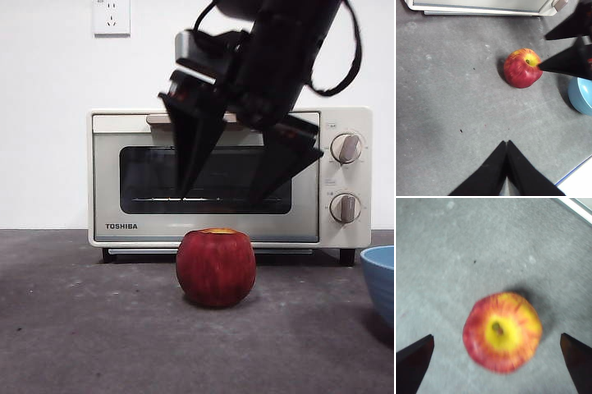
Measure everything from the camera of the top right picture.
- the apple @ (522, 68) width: 7.9 cm
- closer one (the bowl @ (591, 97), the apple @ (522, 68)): the apple
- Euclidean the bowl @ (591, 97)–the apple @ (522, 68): 23.9 cm
